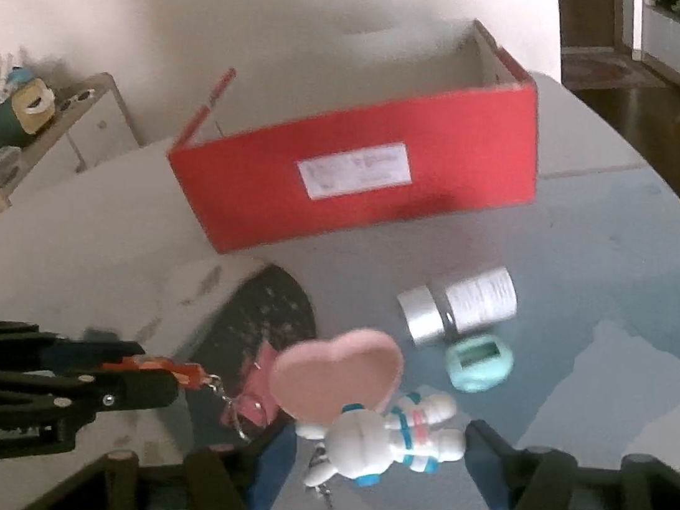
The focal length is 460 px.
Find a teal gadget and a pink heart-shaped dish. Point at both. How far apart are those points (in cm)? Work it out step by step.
Teal gadget: pixel (480, 363), depth: about 24.0 cm
Pink heart-shaped dish: pixel (337, 375), depth: about 24.2 cm
Offset in the image plane: about 7.6 cm
Depth offset = 24.2 - 24.0 = 0.2 cm
Straight-line distance = sqrt(offset in the image plane^2 + depth offset^2) = sqrt(7.6^2 + 0.2^2) = 7.6 cm
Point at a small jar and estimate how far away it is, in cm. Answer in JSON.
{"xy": [458, 304], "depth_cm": 25.1}
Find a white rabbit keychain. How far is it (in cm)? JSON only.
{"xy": [387, 438], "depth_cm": 14.5}
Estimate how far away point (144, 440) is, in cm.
26.8
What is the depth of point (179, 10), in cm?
91.8
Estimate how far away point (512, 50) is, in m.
1.08
